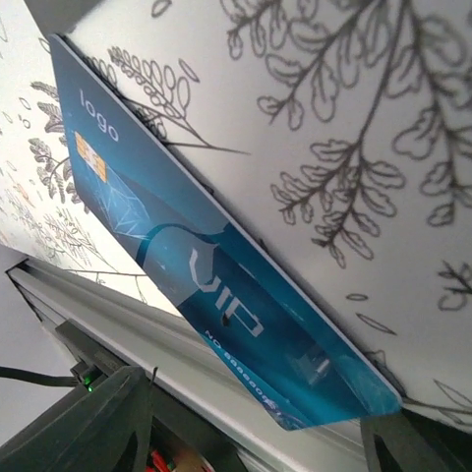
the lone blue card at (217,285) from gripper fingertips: 2.9 cm
